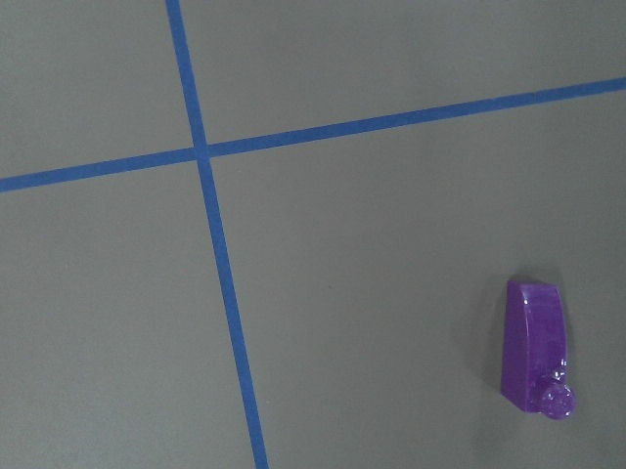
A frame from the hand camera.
Operator: the depth at point (x=90, y=30)?
A: 851 millimetres B: 336 millimetres C: 534 millimetres
Robot: B
Operator: camera to point (x=201, y=222) distance pls
A: 700 millimetres B: 2840 millimetres C: 1410 millimetres D: 347 millimetres
Robot: D
Operator: What is the depth value of point (x=353, y=360)?
A: 678 millimetres B: 103 millimetres C: 361 millimetres D: 193 millimetres
Robot: C
Operator: Checking: how far is point (x=517, y=125) from my camera right now?
A: 530 millimetres B: 247 millimetres C: 362 millimetres
Robot: C
Operator: What's the distance to point (x=269, y=355) from the camera position?
A: 222 millimetres B: 573 millimetres C: 922 millimetres D: 357 millimetres
Robot: D
Operator: Compute the depth of point (x=29, y=404) in camera coordinates.
A: 191 millimetres B: 106 millimetres C: 345 millimetres
Robot: C
